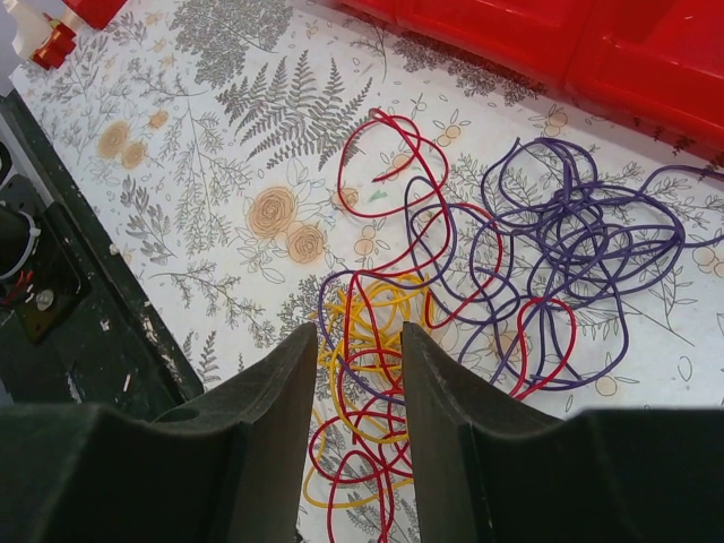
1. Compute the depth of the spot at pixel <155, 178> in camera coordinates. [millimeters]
375 millimeters
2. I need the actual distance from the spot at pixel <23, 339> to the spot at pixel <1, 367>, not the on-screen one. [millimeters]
30 millimeters
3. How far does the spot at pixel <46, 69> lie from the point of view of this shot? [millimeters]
506 millimeters
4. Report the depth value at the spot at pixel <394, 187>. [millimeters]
283 millimeters
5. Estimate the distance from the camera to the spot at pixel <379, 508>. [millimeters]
229 millimeters
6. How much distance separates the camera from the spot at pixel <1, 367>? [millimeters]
380 millimeters
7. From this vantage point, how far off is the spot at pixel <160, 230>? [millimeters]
354 millimeters
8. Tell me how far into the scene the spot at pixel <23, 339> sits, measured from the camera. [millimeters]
380 millimeters
